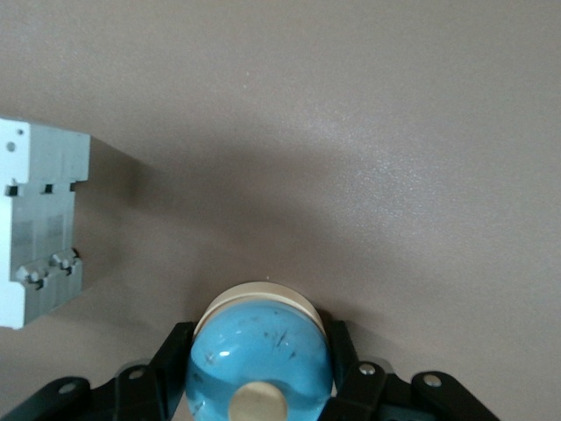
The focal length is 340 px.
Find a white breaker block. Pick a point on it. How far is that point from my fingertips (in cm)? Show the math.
Where the fingertips would meet: pixel (260, 335), depth: about 16.4 cm
White breaker block: pixel (44, 160), depth: about 12.3 cm
Ahead = object depth - fingertip depth = 12.3 - 16.4 = -4.1 cm
Right of the fingertips: about -7.6 cm
Down from the fingertips: about -7.9 cm
Total distance = sqrt(ahead^2 + right^2 + down^2) = sqrt((-4.1)^2 + (-7.6)^2 + (-7.9)^2) = 11.7 cm
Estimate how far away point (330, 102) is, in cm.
14.2
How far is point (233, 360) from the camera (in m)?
0.118
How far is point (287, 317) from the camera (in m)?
0.127
